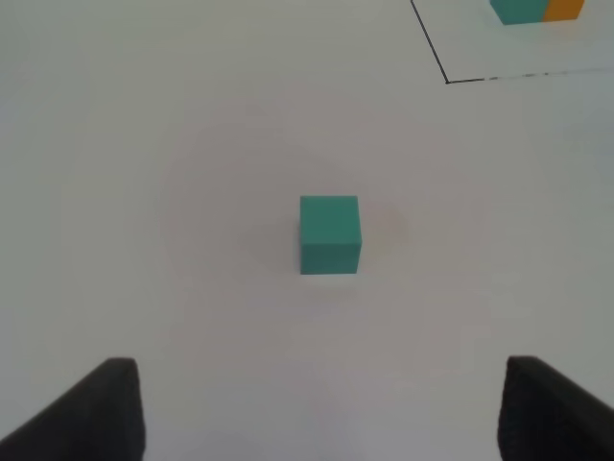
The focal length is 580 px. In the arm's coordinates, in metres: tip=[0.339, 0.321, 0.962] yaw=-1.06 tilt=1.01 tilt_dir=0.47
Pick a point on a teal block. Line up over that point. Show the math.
Teal block: pixel (329, 232)
Where the gripper would land: below the picture
Error right in the picture ≈ 0.020 m
Error up in the picture ≈ 0.160 m
Picture right, in the arm's axes = (cos(yaw), sin(yaw)) = (cos(-1.06), sin(-1.06)) = (0.489, -0.872)
Picture up, in the arm's axes = (-sin(yaw), cos(yaw)) = (0.872, 0.489)
Move = error right × picture right + error up × picture up = 0.020 × (0.489, -0.872) + 0.160 × (0.872, 0.489) = (0.149, 0.061) m
Goal = tip + move = (0.339, 0.321) + (0.149, 0.061) = (0.488, 0.382) m
Length of the move = √(0.149² + 0.061²) = 0.161 m
Lined up already (within 0.02 m)? 0.161 ≥ 0.02, so no
